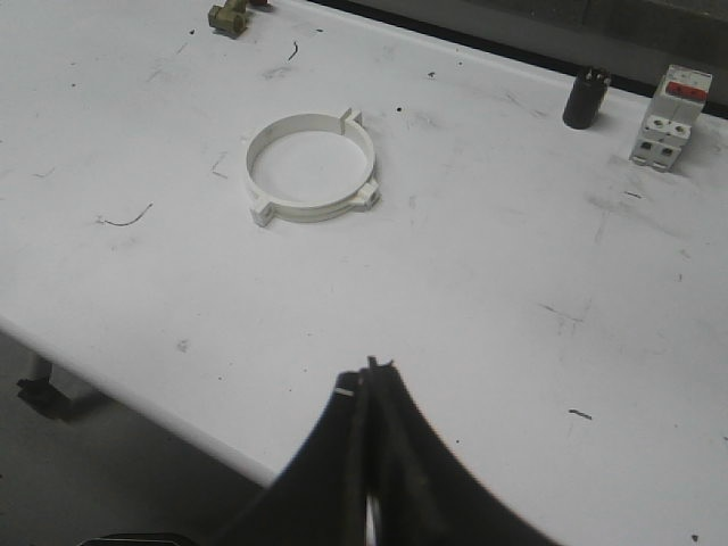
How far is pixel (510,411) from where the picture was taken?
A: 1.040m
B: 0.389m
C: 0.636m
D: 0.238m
B: 0.389m
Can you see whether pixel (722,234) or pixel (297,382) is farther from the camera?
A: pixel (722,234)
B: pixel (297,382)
A: pixel (722,234)
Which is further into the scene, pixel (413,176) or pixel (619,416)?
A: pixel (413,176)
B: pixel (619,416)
A: pixel (413,176)
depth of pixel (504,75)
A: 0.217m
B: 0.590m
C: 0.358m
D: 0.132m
B: 0.590m
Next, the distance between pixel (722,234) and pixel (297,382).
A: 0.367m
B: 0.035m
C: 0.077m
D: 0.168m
A: 0.367m
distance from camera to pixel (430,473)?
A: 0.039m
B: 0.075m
B: 0.075m
